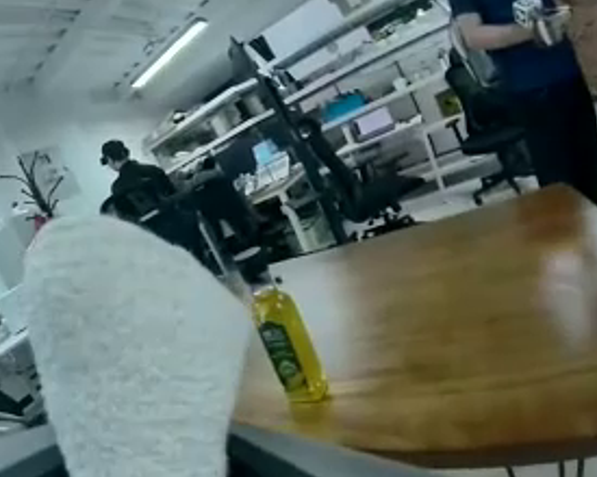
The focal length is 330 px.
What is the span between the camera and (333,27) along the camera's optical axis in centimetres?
316.3

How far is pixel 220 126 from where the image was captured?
3948mm

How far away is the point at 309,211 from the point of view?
348.7cm

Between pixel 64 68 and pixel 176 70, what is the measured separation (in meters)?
1.769

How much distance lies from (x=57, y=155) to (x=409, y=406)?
3571mm

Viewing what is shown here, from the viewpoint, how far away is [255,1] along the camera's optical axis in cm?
348.0

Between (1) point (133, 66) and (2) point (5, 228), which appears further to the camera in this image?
(1) point (133, 66)

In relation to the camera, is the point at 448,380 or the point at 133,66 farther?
the point at 133,66

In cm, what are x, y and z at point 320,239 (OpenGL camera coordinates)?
(21.3, -1.1, -337.5)

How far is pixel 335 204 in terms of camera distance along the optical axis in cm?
261.8

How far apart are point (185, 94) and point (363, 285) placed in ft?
15.338

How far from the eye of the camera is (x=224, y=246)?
2974mm

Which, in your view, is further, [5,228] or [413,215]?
[413,215]

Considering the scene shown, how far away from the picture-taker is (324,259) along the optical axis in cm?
85.7

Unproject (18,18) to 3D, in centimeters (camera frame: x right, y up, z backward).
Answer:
(-186.6, 174.0, -156.8)

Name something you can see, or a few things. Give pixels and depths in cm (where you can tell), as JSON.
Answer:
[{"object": "yellow bottle", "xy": [287, 341], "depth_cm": 36.8}, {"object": "wooden worktop", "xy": [524, 328]}, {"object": "white terry cloth", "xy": [135, 369]}]

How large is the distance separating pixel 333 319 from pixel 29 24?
287.2 centimetres

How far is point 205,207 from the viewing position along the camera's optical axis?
108.05 inches
